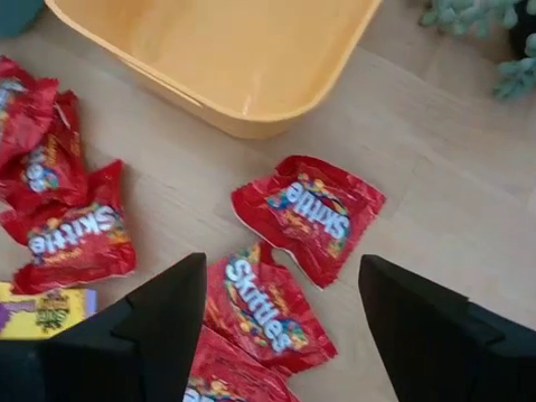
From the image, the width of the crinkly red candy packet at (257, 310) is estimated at 5 centimetres.
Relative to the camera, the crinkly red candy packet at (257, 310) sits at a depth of 21 centimetres.
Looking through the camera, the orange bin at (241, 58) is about 23 centimetres away.
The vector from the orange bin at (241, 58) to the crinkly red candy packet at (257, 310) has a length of 16 centimetres.
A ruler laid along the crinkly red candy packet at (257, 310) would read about 8 centimetres.
